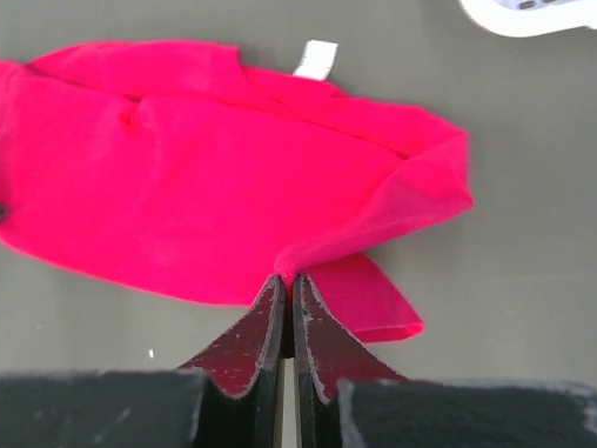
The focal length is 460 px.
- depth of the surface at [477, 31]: 35.4 cm
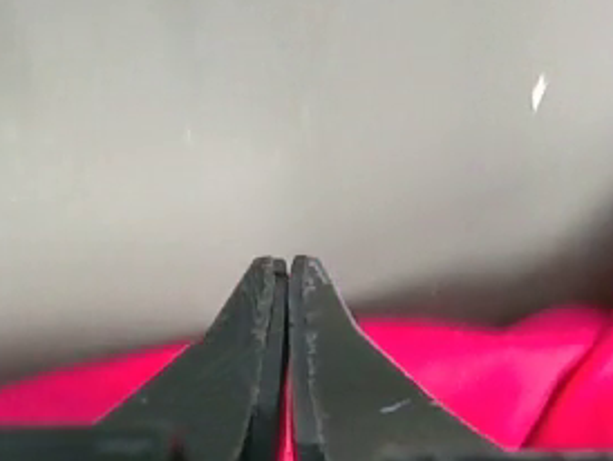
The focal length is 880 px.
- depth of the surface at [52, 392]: 23.1 cm
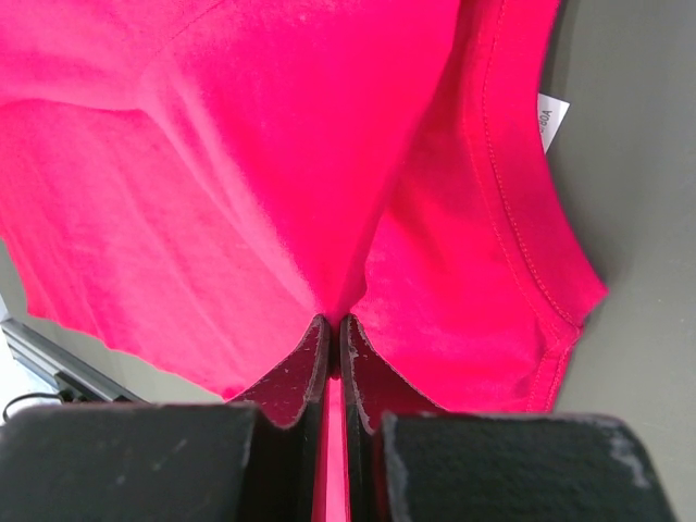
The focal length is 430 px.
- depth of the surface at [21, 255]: 52.7 cm
